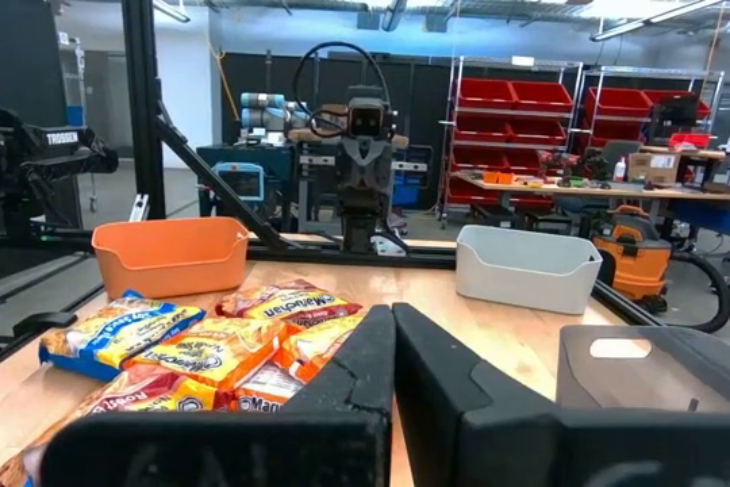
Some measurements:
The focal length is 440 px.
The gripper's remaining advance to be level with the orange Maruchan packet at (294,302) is 14.1 inches.
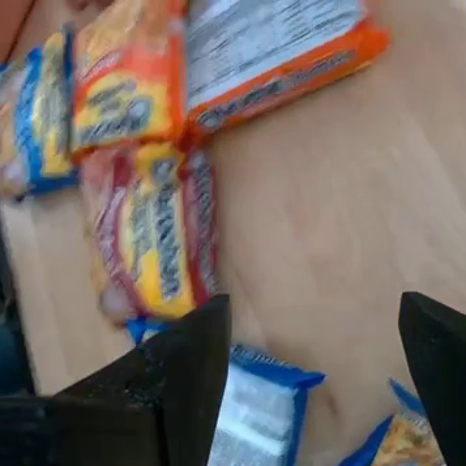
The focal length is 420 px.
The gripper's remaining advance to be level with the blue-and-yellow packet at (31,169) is 9.8 inches.
